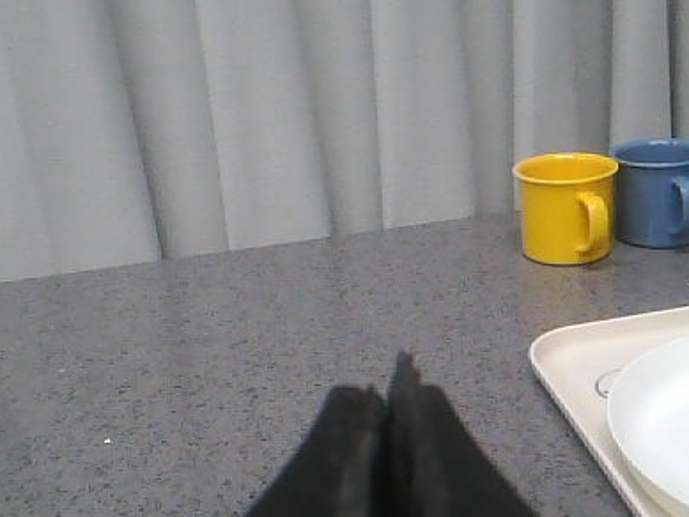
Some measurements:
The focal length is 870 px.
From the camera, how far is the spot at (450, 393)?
The spot at (450, 393) sits about 19.5 inches away.
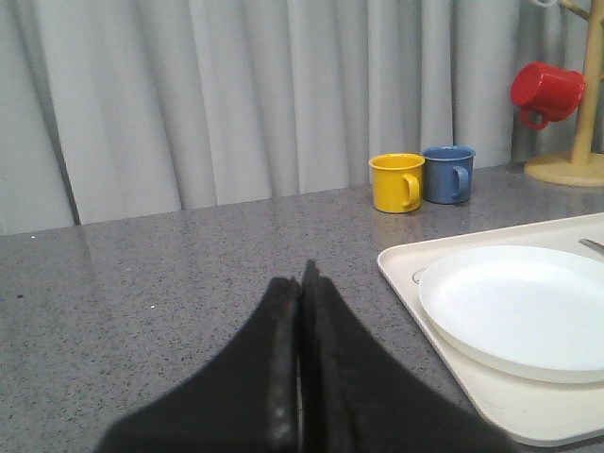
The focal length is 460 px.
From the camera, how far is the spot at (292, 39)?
The spot at (292, 39) sits about 27.6 inches away.
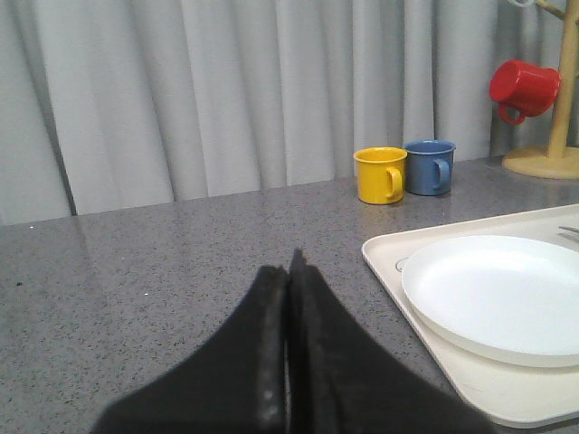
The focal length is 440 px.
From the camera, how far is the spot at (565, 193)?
The spot at (565, 193) sits about 25.2 inches away.
